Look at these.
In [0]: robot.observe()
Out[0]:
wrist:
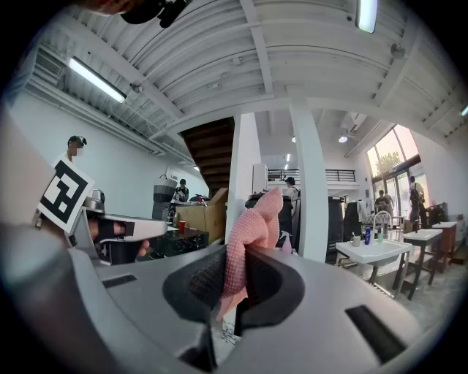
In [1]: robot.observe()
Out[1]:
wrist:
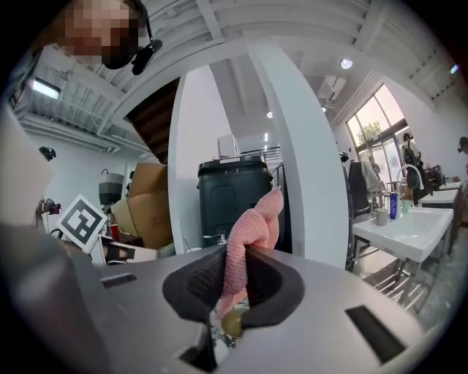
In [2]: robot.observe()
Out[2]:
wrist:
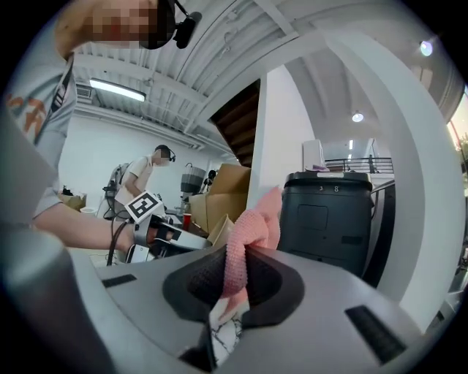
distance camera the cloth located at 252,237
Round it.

0.1 m.

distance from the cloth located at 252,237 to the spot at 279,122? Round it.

1.3 m.

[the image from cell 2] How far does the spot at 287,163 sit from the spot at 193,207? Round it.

1.1 m.

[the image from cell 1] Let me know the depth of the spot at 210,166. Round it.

0.7 m.

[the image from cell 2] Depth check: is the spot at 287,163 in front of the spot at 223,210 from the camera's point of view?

No.

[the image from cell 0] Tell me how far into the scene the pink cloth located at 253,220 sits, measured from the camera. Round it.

0.1 m.

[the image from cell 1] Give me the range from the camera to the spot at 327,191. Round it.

0.4 m.

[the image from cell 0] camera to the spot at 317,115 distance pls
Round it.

2.9 m.

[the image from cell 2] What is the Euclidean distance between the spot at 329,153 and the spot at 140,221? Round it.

6.0 m.

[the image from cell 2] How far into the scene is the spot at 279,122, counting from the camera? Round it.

1.0 m.

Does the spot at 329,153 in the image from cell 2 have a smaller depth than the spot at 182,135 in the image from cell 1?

No.

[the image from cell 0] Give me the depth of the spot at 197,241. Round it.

1.0 m.

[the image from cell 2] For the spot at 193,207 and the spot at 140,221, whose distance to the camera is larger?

The spot at 193,207.

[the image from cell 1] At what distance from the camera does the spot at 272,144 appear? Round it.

5.5 m.

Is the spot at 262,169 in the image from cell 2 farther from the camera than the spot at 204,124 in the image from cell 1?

No.

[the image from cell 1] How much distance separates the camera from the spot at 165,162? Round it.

2.2 m.

